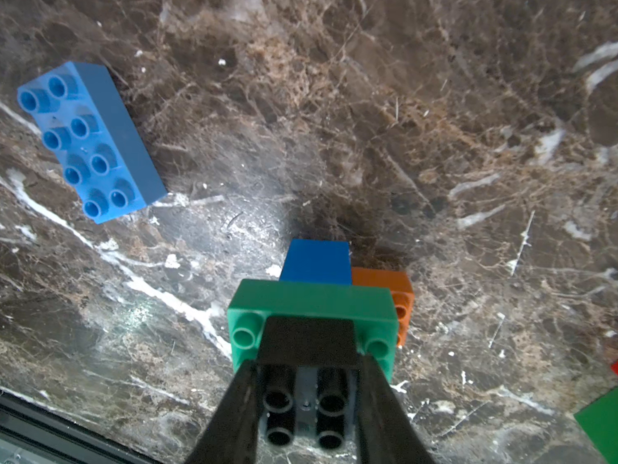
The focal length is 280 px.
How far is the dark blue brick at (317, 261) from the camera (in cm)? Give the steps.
Actual size ~ 3.2 cm
Edges: (285, 259), (350, 263)
Apparent size = sqrt((350 - 285)**2 + (263 - 259)**2) = 65 px
Depth = focal length * actual size / apparent size = 280 * 3.2 / 65 = 13.8 cm
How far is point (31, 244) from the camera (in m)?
0.175
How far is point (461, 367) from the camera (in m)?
0.176
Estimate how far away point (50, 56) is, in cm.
13.5
